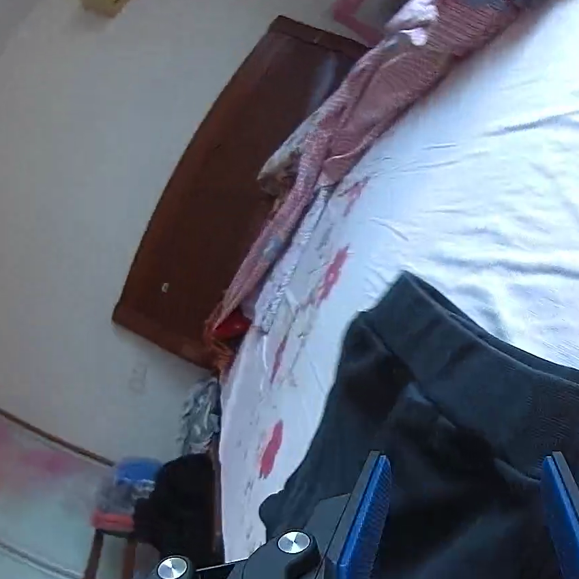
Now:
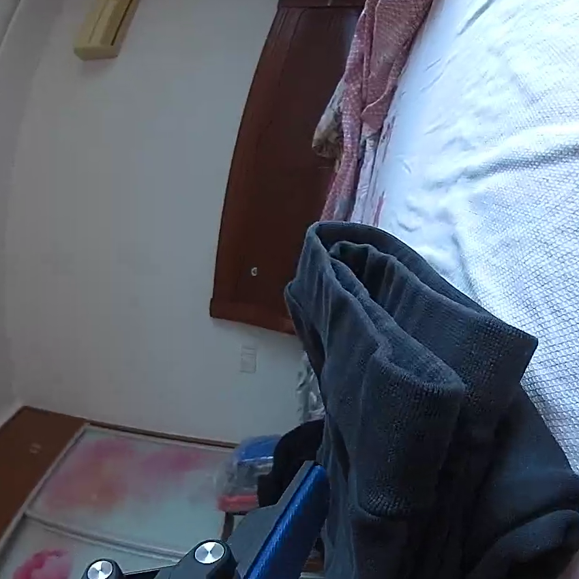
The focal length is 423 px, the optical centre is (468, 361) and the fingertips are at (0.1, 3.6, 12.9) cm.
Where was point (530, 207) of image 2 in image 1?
out of view
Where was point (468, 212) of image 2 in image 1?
[506, 295]
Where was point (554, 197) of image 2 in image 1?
out of view
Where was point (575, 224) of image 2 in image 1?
out of view
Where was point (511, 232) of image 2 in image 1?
[560, 321]
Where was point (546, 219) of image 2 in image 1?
out of view
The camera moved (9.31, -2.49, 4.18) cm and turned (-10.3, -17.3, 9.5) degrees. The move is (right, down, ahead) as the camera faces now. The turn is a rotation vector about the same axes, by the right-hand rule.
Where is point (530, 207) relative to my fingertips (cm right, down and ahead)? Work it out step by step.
Match in image 1: out of view, so can't triangulate
Depth ≈ 14.4 cm
Right of the camera ≈ 2.2 cm
Down from the camera ≈ -5.5 cm
Offset = (right, down, depth) - fingertips = (2.2, -5.5, 14.4) - (0.1, 3.6, 12.9) = (2.1, -9.1, 1.5) cm
Between the fingers? no
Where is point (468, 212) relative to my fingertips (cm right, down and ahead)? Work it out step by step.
Match in image 1: (506, 295)
Lens distortion: small
Corrected for the turn = (506, 295) rotated by (10.3, 17.3, -9.5) degrees = (628, 188)
Parallax in x = 628 - 468 = 160 px
Pixels from centre = 628 - 468 = 160 px
Depth = (focal length × move right - pixels from centre × move ahead) / parallax = (423 × 9.31 - 160 × 4.18) / 160 = (3938.13 - 668.8) / 160 = 3269.33 / 160 = 20.4 cm
Right of the camera ≈ 0.0 cm
Down from the camera ≈ -7.5 cm
Offset = (right, down, depth) - fingertips = (0.0, -7.5, 20.4) - (0.1, 3.6, 12.9) = (-0.1, -11.1, 7.5) cm
Between the fingers? no
